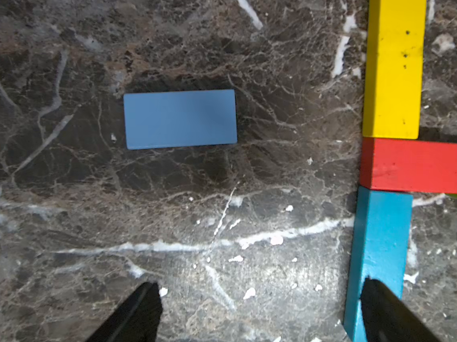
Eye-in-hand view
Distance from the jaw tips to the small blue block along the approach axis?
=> Approximately 7.6 centimeters.
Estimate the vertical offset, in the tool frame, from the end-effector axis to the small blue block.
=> Up by 3.1 centimeters.
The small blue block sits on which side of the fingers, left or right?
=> Left.
